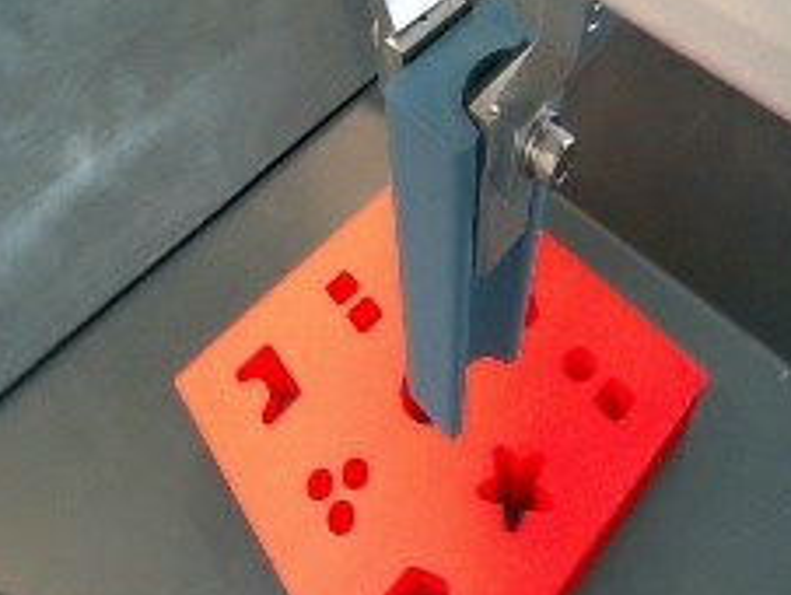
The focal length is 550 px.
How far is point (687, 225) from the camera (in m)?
0.377
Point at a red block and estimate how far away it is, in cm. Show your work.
Pixel: (369, 516)
Endpoints: (250, 311), (569, 590)
Apparent size = √((569 − 250)² + (590 − 311)²) = 424 px
Physical size ≈ 23.3 cm
Distance = focal length × physical size ÷ apparent size = 550 × 23.3 ÷ 424 = 30.2 cm
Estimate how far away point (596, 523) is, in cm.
27.6
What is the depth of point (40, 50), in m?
0.425
